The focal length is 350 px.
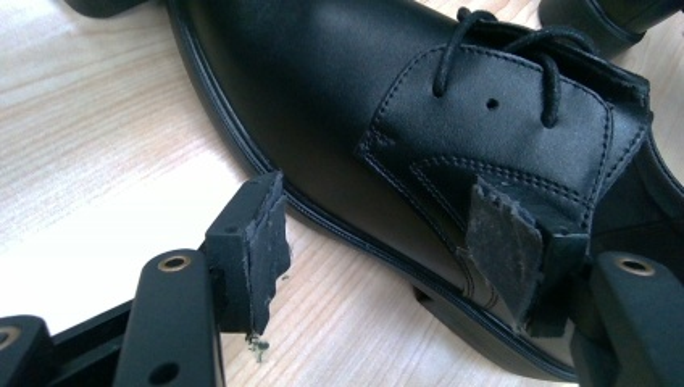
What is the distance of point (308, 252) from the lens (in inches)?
6.45

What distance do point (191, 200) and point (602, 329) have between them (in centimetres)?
14.6

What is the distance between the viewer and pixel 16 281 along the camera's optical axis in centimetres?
12.4

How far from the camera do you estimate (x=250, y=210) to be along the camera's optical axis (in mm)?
81

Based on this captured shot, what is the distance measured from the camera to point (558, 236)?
0.221 feet

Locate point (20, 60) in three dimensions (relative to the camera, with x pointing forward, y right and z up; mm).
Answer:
(145, -134, 55)

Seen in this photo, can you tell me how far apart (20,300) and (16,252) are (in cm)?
1.7

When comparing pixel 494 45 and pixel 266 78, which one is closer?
pixel 494 45

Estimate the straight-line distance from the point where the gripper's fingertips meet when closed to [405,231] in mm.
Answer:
30

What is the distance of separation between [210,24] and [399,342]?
16.5 centimetres

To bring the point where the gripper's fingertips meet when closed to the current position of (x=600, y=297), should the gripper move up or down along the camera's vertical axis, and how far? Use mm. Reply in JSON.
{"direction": "down", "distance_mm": 17}

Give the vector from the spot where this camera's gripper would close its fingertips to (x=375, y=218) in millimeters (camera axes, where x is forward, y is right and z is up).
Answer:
(29, 3, -8)

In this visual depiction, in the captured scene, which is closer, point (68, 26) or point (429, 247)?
point (429, 247)

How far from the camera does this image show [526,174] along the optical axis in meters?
0.09

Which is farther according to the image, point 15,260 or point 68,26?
point 68,26

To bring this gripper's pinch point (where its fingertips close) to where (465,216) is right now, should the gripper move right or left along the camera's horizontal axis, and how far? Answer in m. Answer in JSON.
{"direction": "right", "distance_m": 0.025}

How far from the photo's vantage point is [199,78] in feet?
0.51

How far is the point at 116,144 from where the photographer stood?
0.487ft

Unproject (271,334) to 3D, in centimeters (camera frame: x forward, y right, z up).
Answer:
(14.8, -3.0, -6.0)

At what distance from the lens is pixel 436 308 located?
0.553ft

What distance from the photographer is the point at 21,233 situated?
5.05 inches

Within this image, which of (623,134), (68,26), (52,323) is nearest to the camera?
(623,134)

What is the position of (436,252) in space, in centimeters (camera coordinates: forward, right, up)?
(12.1, 3.2, -2.0)

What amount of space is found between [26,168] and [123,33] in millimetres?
74

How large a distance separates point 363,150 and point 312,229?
58mm

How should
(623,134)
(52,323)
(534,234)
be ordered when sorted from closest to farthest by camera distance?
(534,234), (623,134), (52,323)

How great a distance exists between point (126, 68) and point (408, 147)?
0.441 feet
